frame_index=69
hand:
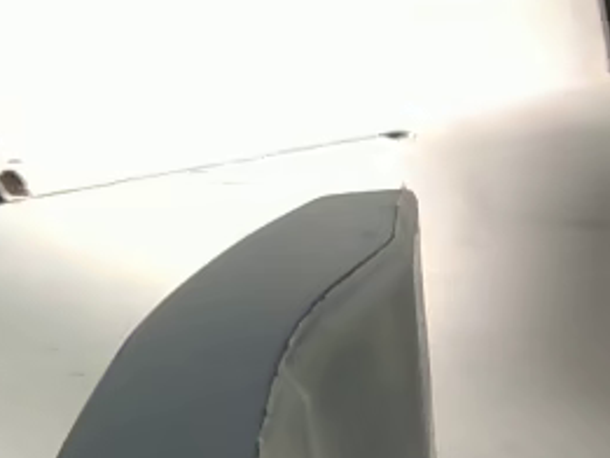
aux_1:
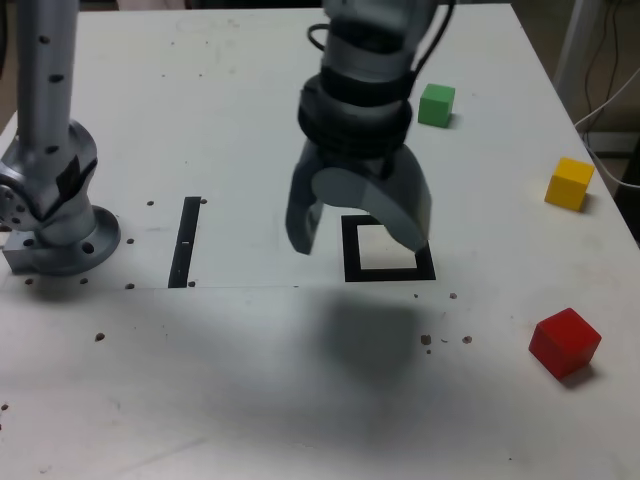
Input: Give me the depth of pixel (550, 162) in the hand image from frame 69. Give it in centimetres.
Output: 21.2 cm
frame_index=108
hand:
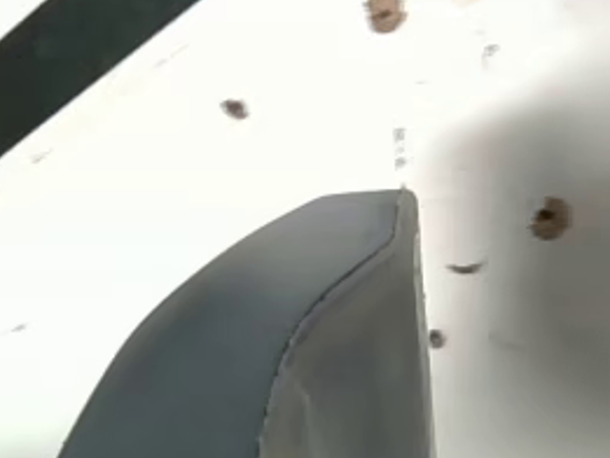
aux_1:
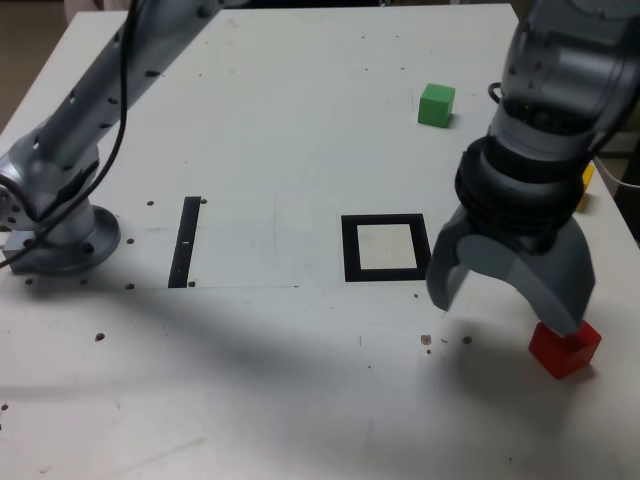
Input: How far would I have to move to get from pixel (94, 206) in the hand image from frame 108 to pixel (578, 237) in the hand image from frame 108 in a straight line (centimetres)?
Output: 11.0 cm
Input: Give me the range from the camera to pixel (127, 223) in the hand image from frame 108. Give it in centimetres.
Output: 21.8 cm
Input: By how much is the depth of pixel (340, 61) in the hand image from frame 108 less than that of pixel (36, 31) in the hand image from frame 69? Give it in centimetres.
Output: 4.9 cm
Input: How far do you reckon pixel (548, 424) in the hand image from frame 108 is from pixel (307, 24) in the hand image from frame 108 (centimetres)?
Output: 11.2 cm
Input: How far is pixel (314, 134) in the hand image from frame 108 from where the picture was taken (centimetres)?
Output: 19.6 cm
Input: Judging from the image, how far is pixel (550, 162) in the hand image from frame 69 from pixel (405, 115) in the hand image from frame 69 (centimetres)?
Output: 3.6 cm
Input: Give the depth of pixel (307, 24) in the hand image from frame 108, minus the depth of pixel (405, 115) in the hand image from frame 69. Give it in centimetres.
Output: -3.3 cm
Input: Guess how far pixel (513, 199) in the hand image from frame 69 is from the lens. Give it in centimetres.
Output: 22.0 cm
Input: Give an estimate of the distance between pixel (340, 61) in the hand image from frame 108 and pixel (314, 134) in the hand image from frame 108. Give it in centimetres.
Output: 1.7 cm
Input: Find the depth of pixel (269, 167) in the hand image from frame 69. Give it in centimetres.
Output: 23.6 cm
